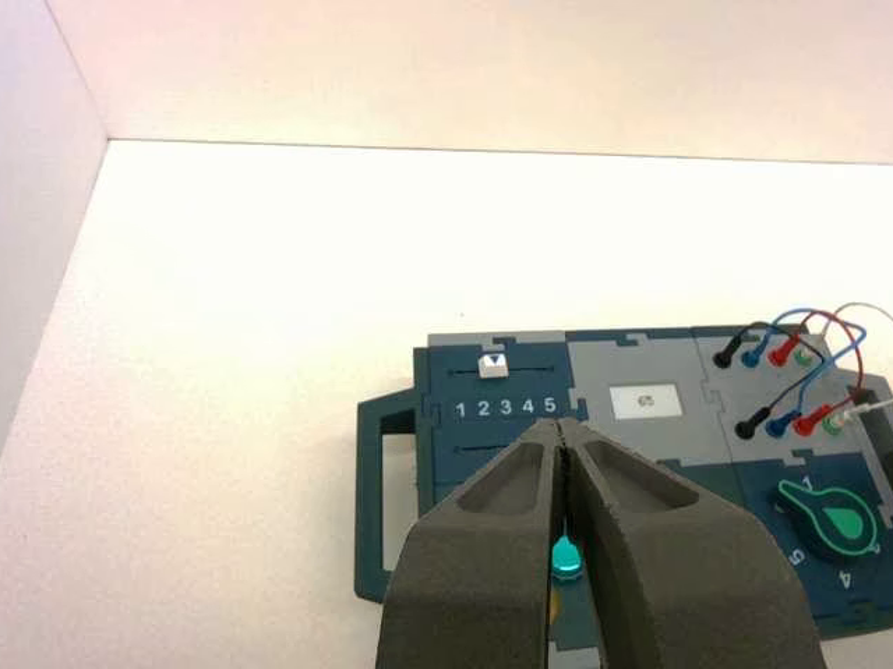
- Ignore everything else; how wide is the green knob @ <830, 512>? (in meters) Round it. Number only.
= 0.05
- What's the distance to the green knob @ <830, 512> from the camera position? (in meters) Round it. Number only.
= 0.37
